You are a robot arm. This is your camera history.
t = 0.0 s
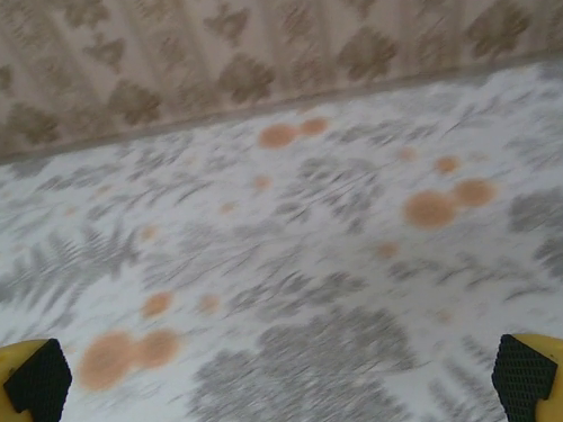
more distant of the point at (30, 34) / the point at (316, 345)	point at (30, 34)
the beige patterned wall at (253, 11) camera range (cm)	44.9
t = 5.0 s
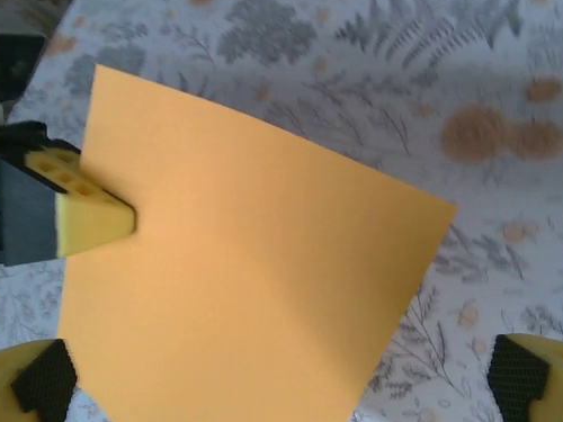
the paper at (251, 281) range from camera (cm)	20.3
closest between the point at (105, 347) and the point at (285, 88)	point at (105, 347)
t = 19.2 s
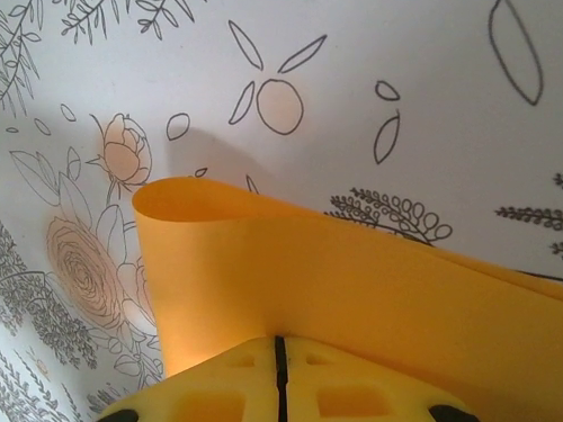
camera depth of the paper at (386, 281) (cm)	7.2
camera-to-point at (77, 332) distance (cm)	16.0
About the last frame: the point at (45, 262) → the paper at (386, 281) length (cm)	12.8
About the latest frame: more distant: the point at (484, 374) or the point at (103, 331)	point at (103, 331)
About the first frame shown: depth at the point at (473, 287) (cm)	31.6
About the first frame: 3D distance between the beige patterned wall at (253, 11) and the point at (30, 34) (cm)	24.4
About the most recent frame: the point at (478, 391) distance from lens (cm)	7.0
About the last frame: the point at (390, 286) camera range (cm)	7.1
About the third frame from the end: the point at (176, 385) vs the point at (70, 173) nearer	point at (176, 385)
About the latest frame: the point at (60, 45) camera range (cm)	10.0
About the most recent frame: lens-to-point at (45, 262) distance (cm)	15.2
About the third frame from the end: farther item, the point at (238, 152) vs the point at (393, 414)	point at (238, 152)
